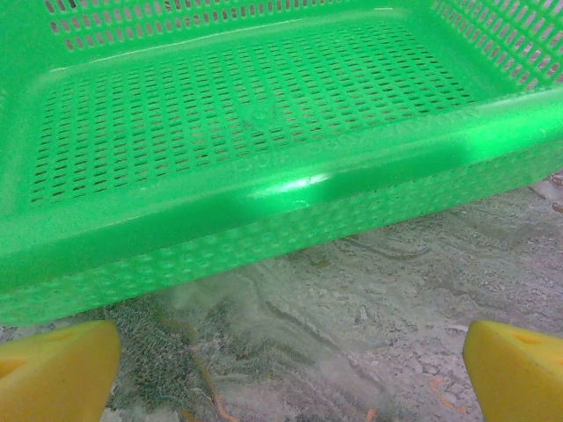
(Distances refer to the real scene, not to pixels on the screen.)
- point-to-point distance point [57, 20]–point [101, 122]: 8.4cm
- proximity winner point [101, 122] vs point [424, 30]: point [101, 122]
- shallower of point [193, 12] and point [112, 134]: point [112, 134]
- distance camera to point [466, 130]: 7.6cm
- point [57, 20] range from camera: 23.6cm
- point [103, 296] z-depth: 13.0cm
